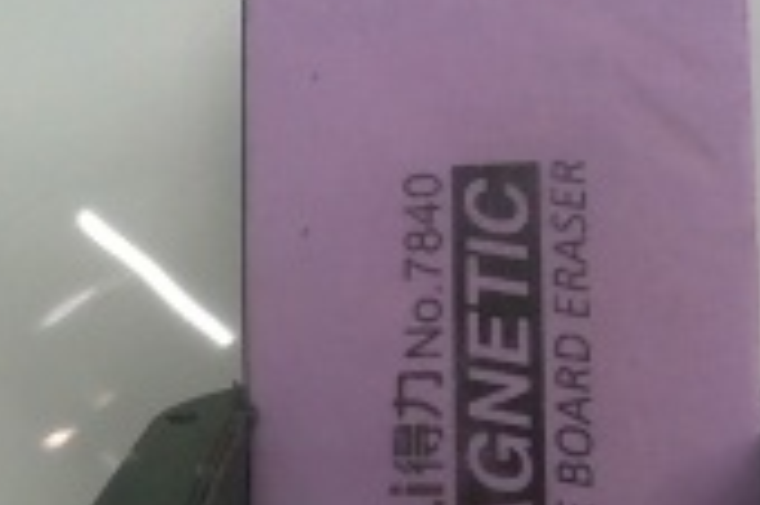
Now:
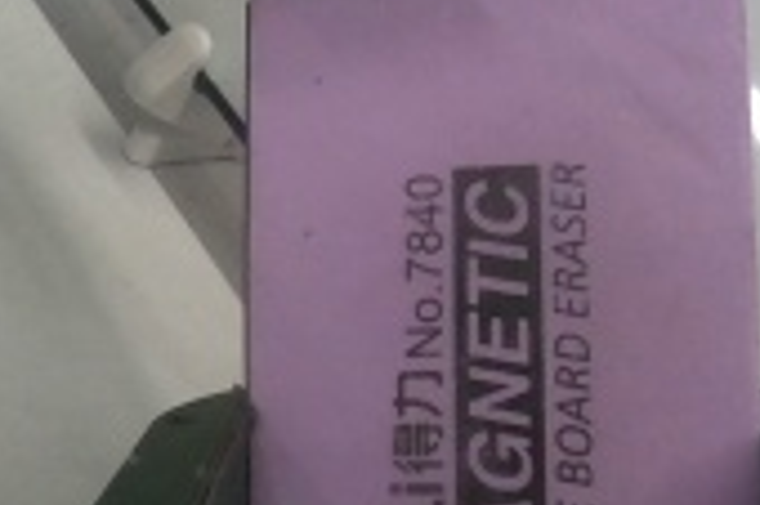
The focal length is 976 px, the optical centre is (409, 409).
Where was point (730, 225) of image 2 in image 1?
moved
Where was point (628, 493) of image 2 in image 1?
moved
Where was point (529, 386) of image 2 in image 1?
moved
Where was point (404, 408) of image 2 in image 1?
moved
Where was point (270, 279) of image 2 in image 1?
moved
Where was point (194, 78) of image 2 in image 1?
out of view
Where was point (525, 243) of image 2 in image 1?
moved
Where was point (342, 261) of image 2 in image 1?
moved
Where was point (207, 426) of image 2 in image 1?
on the gripper
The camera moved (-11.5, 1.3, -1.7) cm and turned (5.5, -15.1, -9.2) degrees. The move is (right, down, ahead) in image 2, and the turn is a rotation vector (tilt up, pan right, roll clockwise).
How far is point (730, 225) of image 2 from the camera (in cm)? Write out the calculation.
In image 1: it moved, so can't triangulate
Depth ≈ 8.3 cm
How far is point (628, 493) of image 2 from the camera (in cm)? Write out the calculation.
In image 1: it moved, so can't triangulate
Depth ≈ 8.1 cm
